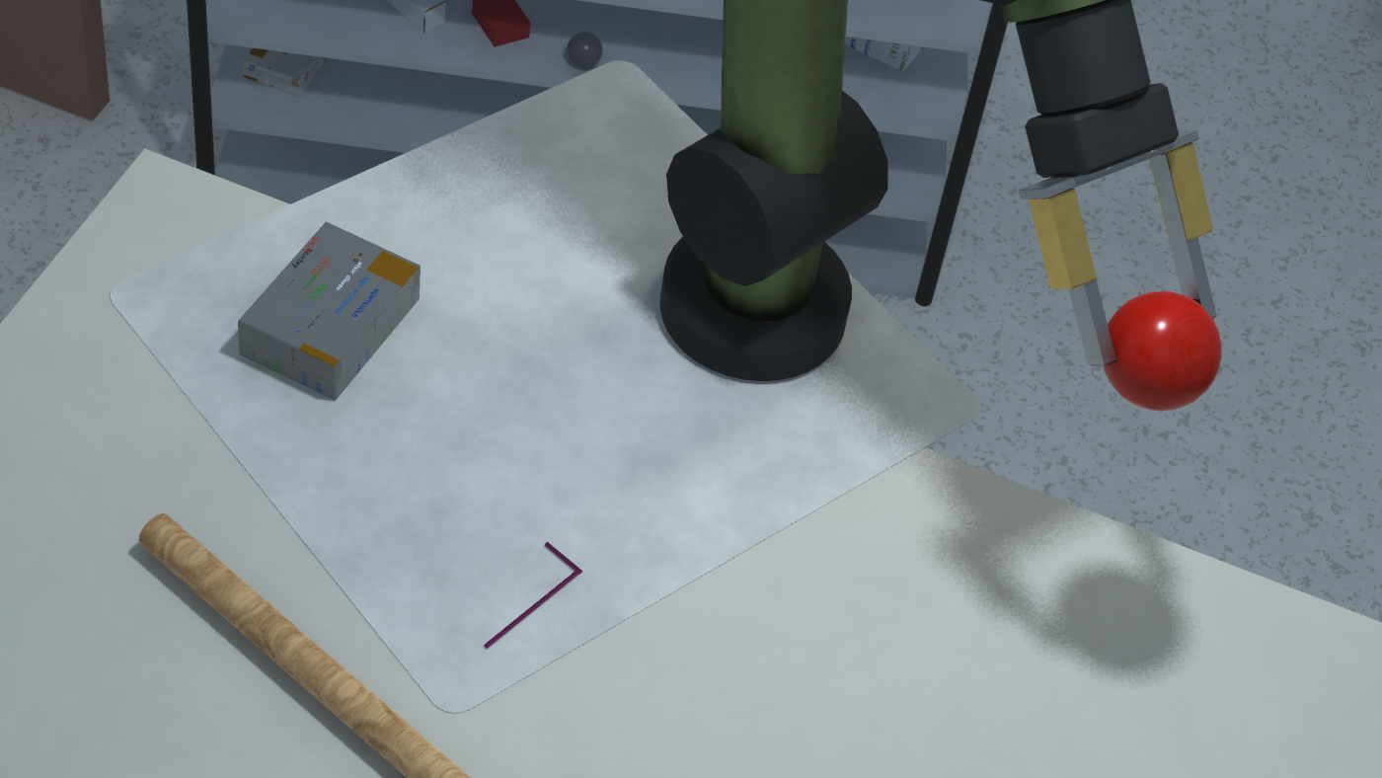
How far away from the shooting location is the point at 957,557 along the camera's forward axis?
165.7 cm

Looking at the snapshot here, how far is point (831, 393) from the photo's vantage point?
173.5 centimetres

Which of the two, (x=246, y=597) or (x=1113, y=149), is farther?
(x=246, y=597)

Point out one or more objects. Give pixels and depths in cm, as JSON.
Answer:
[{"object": "box", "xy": [329, 310], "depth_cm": 168.6}]

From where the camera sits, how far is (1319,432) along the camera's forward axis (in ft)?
9.52

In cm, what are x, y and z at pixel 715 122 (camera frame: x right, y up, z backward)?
(2.8, 31.1, -292.0)

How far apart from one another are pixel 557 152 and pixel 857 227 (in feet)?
3.94

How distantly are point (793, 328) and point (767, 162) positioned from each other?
152 mm

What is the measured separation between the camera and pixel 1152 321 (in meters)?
1.44

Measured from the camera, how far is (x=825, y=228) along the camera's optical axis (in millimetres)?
1651

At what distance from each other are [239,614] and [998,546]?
500 millimetres

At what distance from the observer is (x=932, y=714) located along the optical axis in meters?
1.57

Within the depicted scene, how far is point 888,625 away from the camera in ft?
5.30

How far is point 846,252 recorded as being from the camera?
2.99 m

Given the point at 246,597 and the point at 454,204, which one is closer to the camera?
the point at 246,597

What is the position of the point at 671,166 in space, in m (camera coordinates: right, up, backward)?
(-0.013, 0.148, -1.659)

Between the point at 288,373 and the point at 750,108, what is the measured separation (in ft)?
1.20

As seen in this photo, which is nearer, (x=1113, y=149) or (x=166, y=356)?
(x=1113, y=149)
